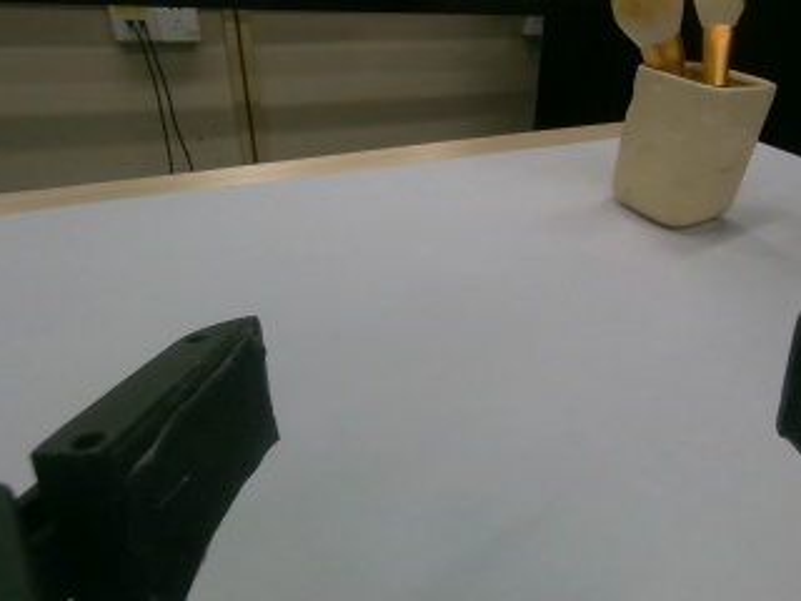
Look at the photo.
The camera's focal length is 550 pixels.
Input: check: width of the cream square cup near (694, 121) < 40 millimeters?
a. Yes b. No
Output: b
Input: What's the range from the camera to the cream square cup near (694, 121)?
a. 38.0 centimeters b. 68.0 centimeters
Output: a
